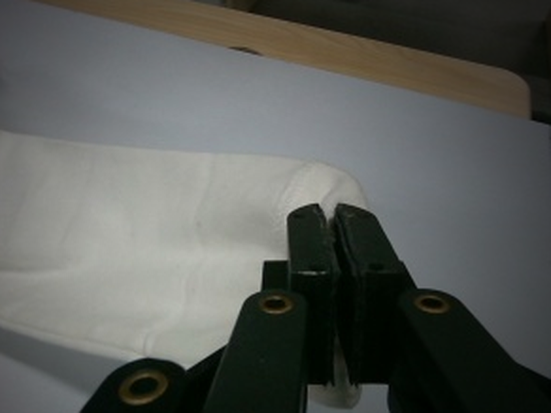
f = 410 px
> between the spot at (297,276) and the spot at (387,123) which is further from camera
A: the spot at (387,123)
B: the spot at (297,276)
A: the spot at (387,123)
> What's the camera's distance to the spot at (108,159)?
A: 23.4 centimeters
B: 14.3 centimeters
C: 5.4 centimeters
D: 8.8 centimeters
A: 23.4 centimeters
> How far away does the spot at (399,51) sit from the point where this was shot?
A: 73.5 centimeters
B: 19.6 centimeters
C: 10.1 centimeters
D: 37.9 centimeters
D: 37.9 centimeters
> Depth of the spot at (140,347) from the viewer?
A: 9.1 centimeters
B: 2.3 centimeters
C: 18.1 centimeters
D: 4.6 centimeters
C: 18.1 centimeters
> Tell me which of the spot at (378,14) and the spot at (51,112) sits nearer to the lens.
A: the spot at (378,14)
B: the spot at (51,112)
B: the spot at (51,112)
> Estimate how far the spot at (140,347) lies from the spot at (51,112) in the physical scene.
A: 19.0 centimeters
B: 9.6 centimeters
A: 19.0 centimeters
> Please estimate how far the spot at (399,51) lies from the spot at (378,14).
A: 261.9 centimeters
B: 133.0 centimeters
B: 133.0 centimeters
